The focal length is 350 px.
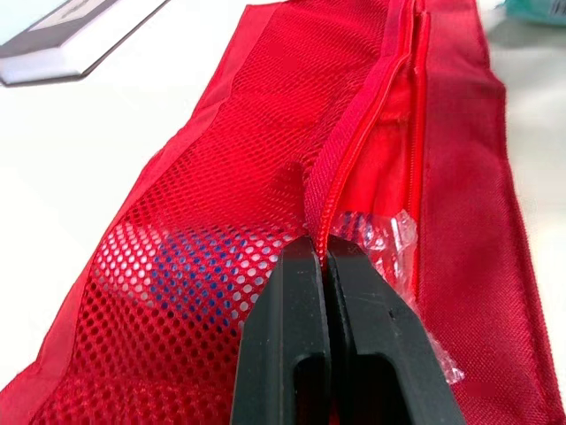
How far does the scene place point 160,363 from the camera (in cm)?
10.0

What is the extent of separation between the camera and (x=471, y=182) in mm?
125

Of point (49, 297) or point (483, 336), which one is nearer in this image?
point (483, 336)

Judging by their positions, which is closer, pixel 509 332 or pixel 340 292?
pixel 340 292

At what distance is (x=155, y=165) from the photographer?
0.17 m

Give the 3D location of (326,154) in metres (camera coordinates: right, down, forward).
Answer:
(0.014, -0.019, 0.112)

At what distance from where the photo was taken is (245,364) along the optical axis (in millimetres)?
57

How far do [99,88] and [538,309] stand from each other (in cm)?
34.7

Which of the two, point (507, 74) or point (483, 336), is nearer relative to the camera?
point (483, 336)

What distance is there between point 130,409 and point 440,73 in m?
0.18

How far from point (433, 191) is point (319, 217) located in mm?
59

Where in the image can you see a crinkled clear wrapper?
(394, 244)

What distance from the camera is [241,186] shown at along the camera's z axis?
0.13 m

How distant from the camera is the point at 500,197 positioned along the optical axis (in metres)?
0.12

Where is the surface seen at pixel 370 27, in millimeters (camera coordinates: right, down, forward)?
(46, -99, 185)

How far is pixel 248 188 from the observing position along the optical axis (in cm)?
13.2

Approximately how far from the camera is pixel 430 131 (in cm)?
14.4

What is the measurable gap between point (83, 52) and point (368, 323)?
0.42 metres
